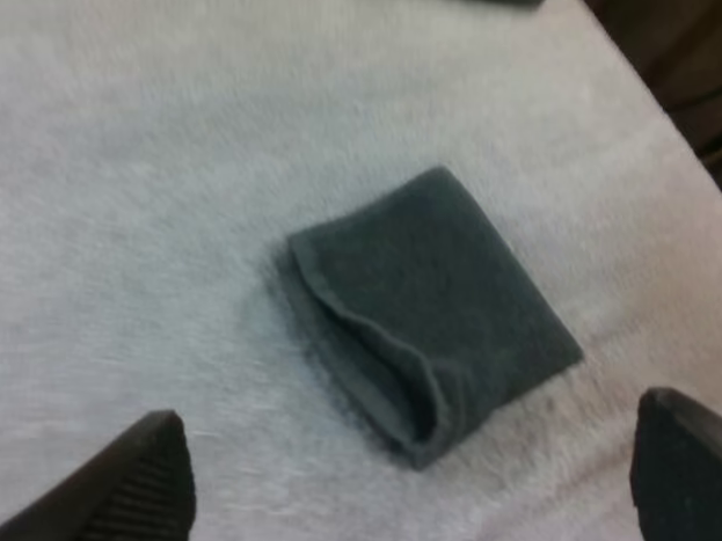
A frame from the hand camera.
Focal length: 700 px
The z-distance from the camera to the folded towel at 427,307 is 38.2 cm.
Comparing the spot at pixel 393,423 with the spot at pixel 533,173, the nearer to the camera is the spot at pixel 393,423.
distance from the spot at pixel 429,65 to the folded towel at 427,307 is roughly 16.7 cm
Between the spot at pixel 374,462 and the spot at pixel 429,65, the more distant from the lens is the spot at pixel 429,65.
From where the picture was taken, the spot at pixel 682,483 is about 8.9 cm away.
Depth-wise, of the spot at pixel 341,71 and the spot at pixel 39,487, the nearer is the spot at pixel 39,487.
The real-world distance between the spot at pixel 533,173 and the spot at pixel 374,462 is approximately 21.4 cm.
